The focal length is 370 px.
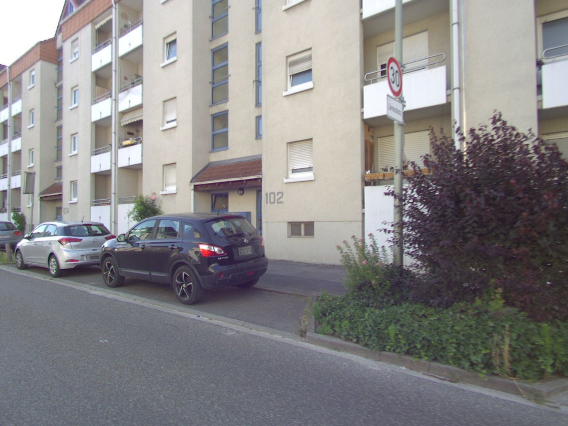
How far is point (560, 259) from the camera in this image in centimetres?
434

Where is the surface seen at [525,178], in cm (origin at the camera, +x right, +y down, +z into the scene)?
(259, -36, 421)

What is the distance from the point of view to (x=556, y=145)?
4273 mm

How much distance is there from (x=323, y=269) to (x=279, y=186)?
10.3 ft

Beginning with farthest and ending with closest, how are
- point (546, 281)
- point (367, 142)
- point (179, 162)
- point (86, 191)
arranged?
point (86, 191)
point (179, 162)
point (367, 142)
point (546, 281)

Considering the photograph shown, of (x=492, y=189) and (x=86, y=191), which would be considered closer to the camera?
(x=492, y=189)

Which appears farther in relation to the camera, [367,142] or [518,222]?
[367,142]

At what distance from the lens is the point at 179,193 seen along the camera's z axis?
14.9 metres

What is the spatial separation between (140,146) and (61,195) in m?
8.62

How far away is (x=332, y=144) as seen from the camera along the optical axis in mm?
10850

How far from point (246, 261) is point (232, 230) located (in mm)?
657

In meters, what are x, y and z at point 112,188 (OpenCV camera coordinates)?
(-10.00, -1.37, 20.47)

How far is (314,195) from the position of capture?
11.2 metres

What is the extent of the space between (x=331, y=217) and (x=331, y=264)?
4.30 feet

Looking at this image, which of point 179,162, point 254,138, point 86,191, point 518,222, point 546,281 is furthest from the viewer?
point 86,191

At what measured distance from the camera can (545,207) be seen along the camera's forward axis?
4130 mm

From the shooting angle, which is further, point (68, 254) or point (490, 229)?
point (68, 254)

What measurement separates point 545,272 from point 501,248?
0.89 m

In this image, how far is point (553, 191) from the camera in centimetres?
409

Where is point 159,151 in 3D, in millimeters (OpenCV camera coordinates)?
(-5512, -2646, 15728)

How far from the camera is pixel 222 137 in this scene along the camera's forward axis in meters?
16.2

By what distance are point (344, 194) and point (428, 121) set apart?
9.85 feet

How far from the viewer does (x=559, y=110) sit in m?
8.61
